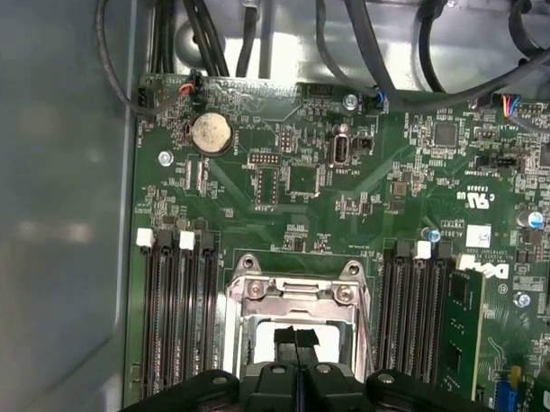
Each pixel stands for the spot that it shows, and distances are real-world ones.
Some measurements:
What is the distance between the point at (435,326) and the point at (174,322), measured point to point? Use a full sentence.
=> The Euclidean distance from the point at (435,326) to the point at (174,322) measures 13.9 centimeters.
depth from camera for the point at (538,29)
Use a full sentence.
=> From the lens, the point at (538,29) is about 20.4 centimeters away.
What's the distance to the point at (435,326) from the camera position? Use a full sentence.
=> The z-distance from the camera to the point at (435,326) is 18.8 centimeters.
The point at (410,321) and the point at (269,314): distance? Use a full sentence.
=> The segment joining the point at (410,321) and the point at (269,314) has a length of 7.5 centimeters.
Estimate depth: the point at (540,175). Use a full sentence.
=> Seen from the camera, the point at (540,175) lies at a depth of 19.1 centimeters.
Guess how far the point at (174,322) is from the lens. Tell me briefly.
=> The depth of the point at (174,322) is 18.8 centimeters.
